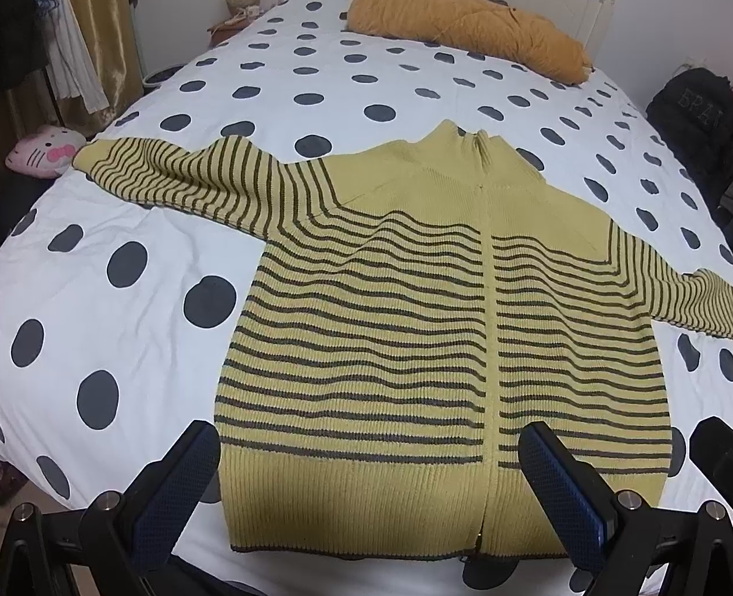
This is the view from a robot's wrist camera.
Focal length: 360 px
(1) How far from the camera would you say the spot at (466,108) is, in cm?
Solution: 65
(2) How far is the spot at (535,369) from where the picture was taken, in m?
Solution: 0.33
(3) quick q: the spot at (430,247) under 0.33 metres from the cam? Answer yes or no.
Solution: No
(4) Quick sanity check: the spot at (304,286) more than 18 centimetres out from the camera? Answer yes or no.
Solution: Yes
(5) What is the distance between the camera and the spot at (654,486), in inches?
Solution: 10
